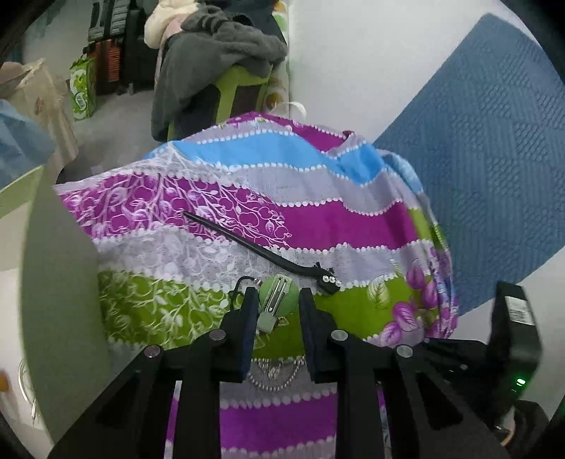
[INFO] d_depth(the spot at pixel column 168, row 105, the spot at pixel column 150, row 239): 372 mm.
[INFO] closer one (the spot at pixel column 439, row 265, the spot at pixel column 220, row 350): The spot at pixel column 220, row 350.
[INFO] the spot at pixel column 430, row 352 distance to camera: 144 mm.
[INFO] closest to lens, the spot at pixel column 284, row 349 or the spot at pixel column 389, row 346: The spot at pixel column 284, row 349.
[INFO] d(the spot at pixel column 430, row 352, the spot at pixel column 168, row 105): 822 mm.
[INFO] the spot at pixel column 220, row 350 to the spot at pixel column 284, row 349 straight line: 116 mm.
